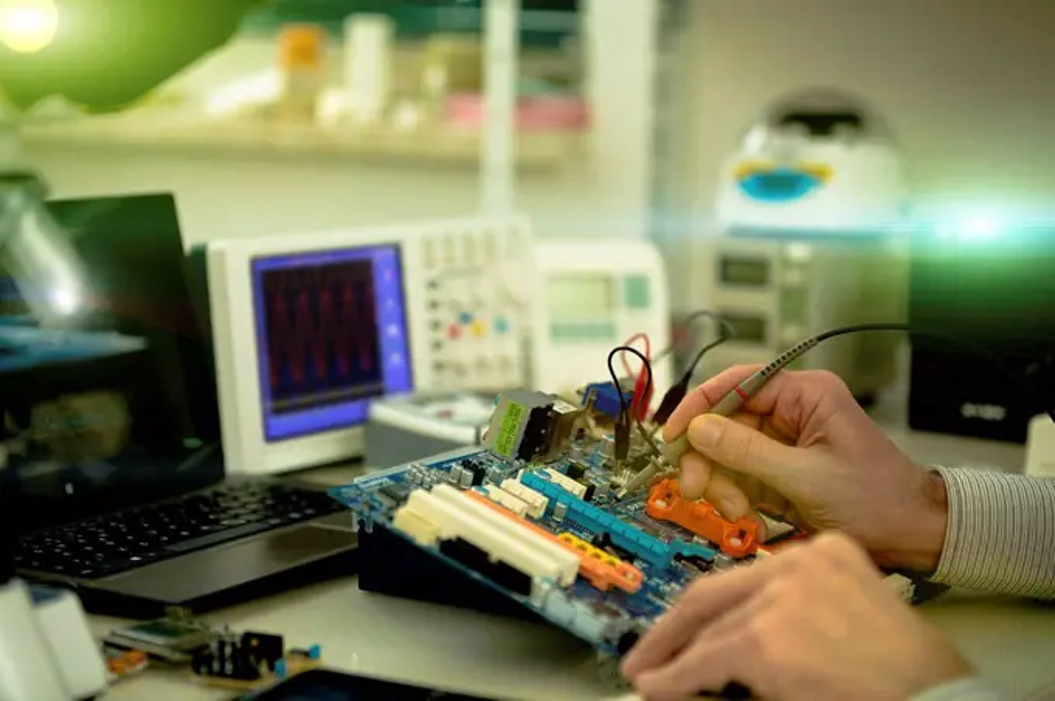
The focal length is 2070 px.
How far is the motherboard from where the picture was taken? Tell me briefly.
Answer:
Approximately 1.2 metres.
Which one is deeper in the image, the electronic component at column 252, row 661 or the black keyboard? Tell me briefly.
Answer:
The black keyboard is the more distant one.
